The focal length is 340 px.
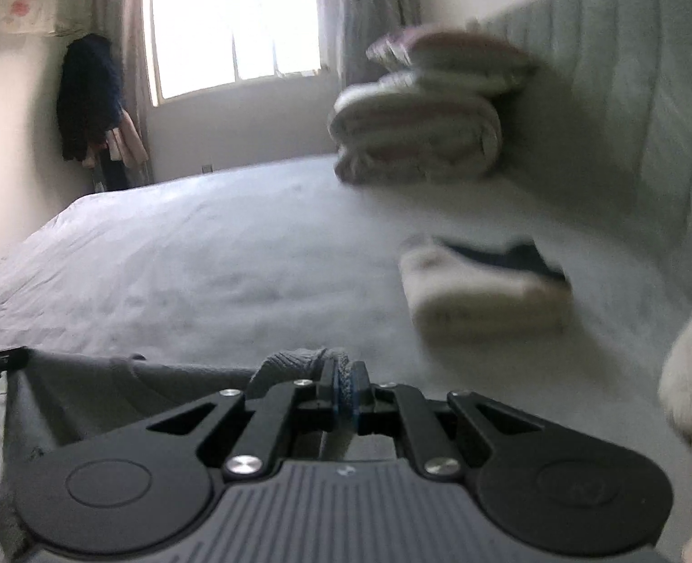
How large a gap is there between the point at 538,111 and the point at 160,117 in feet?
7.833

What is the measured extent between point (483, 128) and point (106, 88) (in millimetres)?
2104

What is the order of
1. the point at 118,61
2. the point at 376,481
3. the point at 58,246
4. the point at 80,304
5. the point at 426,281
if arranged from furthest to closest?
the point at 118,61
the point at 58,246
the point at 80,304
the point at 426,281
the point at 376,481

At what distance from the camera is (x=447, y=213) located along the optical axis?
62.3 centimetres

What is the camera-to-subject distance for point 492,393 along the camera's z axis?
259mm

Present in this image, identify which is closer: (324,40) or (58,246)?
(58,246)

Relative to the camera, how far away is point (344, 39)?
172.4 centimetres

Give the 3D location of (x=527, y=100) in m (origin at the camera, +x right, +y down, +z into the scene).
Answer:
(0.504, -0.508, 0.746)

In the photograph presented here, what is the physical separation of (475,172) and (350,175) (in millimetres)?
333

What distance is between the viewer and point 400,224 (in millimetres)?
594

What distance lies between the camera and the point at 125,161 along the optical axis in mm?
1800

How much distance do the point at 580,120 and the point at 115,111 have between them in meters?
2.289

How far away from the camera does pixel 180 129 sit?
206.4 centimetres

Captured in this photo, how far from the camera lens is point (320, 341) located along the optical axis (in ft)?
1.116

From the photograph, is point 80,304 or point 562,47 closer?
point 80,304

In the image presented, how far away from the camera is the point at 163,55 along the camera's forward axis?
6.027 feet

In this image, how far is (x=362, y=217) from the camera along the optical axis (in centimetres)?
63.8

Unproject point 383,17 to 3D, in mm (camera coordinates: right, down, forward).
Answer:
(241, -1713, 1693)

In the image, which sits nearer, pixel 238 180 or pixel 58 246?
pixel 58 246

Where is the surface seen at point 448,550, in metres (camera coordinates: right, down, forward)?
(0.015, 0.039, 0.036)

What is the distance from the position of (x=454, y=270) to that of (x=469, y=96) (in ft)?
2.156

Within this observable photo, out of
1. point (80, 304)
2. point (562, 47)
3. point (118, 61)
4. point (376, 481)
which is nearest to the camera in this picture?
point (376, 481)

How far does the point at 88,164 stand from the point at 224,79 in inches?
44.51
